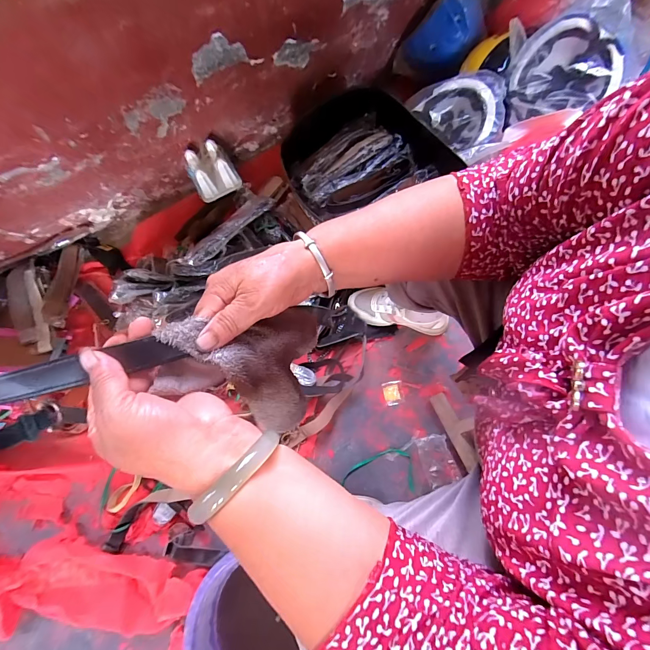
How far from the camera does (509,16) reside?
0.896 m

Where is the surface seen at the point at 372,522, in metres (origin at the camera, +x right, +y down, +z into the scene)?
(0.034, 0.141, 0.235)

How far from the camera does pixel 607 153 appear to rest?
0.200m

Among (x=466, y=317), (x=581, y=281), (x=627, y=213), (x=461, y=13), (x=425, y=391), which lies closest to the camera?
(x=627, y=213)

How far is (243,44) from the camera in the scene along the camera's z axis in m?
0.771

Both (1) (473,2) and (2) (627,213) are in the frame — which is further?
(1) (473,2)

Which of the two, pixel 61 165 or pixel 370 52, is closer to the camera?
pixel 61 165

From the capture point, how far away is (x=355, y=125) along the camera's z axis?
0.914 m

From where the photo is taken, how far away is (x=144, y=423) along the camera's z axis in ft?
0.669

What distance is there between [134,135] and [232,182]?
248mm

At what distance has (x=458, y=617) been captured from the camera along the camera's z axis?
0.202 metres

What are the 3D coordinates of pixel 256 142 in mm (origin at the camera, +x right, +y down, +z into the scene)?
(-211, -561, 1015)

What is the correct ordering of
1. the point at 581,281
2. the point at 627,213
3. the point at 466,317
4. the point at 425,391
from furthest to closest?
the point at 425,391, the point at 466,317, the point at 581,281, the point at 627,213

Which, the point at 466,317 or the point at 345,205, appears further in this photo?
the point at 345,205

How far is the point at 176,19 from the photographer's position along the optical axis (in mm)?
679

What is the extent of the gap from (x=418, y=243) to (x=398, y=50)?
3.125 ft

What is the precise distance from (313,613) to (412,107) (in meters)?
1.035

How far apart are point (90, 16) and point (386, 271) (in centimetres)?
77.9

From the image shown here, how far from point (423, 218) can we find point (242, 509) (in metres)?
0.264

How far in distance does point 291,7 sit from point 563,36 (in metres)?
0.637

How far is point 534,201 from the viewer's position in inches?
10.10

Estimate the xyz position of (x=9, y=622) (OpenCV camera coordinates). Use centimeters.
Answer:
(-64.4, 60.7, 67.6)

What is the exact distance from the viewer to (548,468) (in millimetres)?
222
